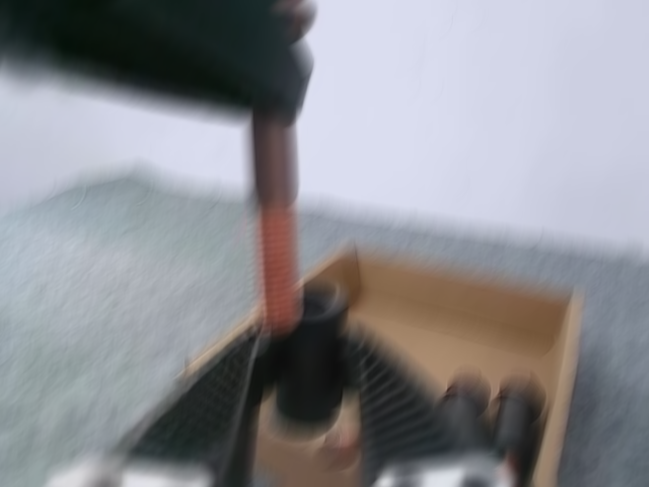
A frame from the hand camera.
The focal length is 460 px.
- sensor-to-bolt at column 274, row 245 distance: 9.6 centimetres
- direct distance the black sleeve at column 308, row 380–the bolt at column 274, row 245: 3.6 centimetres
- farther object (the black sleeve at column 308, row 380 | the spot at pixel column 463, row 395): the spot at pixel column 463, row 395
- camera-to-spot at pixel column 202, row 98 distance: 9.0 centimetres
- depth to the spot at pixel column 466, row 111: 39.3 centimetres
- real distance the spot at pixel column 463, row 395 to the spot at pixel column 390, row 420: 14.3 centimetres
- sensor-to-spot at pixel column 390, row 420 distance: 8.6 centimetres
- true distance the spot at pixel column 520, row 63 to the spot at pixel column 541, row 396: 25.7 centimetres
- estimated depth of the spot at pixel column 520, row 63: 36.0 centimetres
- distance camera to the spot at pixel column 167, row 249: 43.7 centimetres
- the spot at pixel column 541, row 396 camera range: 23.1 centimetres
